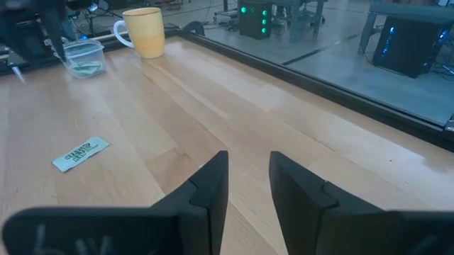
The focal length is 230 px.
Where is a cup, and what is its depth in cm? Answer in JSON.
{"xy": [142, 22], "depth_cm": 51.1}
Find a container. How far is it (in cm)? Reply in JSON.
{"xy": [84, 64], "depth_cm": 47.9}
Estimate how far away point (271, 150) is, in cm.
28.9
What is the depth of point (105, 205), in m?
0.235
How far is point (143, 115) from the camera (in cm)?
37.0
